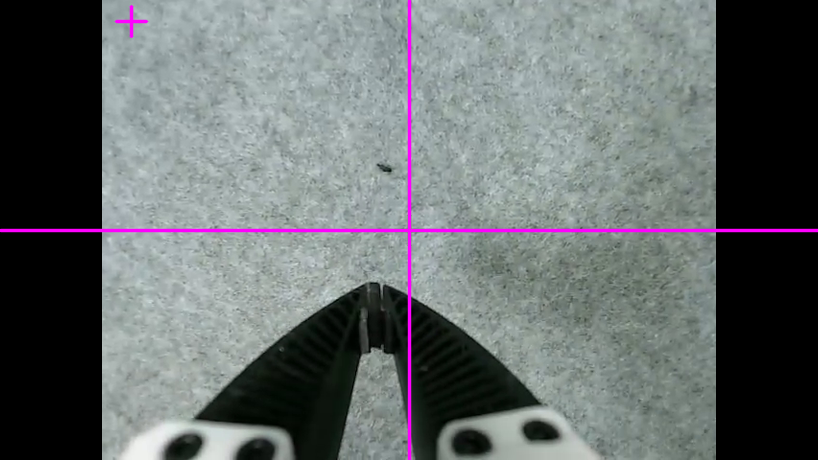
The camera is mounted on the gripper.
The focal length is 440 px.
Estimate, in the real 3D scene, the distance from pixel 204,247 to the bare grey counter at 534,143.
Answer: 14.4 centimeters
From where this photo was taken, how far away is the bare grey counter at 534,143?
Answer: 17.2 centimeters
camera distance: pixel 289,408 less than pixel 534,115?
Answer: Yes
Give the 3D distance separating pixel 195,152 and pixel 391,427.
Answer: 14.9 centimeters
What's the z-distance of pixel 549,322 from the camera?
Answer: 18.8 centimeters
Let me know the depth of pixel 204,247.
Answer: 18.8 centimeters
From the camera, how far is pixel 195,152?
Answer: 17.9 centimeters
